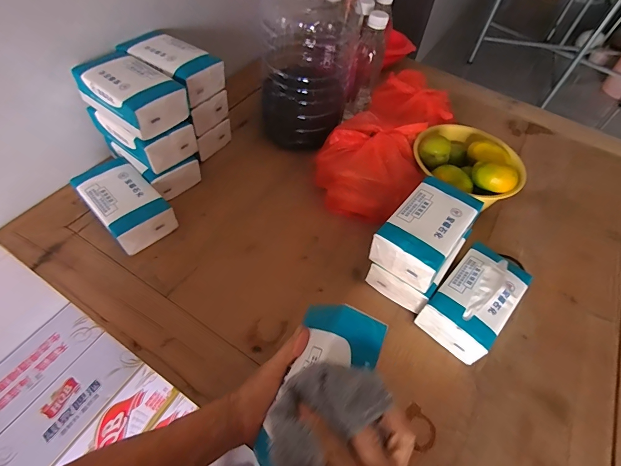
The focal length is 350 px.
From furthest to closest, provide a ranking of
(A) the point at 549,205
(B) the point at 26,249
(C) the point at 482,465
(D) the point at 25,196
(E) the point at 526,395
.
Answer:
1. (A) the point at 549,205
2. (D) the point at 25,196
3. (B) the point at 26,249
4. (E) the point at 526,395
5. (C) the point at 482,465

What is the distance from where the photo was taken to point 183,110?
529 mm

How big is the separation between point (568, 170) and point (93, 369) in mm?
1052

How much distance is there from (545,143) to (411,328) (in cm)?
61.2

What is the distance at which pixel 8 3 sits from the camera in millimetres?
471

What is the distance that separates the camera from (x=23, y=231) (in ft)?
1.780

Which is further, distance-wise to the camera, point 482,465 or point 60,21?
point 60,21

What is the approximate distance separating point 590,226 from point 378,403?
61.2 cm

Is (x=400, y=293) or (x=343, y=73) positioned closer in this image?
(x=400, y=293)

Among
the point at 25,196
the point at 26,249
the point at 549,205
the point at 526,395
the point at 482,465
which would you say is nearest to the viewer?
the point at 482,465

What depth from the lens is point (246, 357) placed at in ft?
1.500

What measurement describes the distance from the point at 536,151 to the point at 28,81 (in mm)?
978

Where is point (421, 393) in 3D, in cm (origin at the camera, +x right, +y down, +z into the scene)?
(14.3, 20.7, 44.8)

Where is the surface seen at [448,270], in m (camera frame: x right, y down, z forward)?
(0.198, 0.054, 0.504)

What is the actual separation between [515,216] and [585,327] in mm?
215

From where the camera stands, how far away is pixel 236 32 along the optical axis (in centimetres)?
78.5

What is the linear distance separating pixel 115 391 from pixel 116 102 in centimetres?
52.2

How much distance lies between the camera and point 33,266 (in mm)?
501

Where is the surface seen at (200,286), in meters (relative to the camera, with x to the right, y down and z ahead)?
(-0.164, 0.079, 0.507)

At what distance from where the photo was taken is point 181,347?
1.494 feet

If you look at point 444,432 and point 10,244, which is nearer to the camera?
point 444,432

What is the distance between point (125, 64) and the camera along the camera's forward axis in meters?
0.529

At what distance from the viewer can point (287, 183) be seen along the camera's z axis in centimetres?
66.8
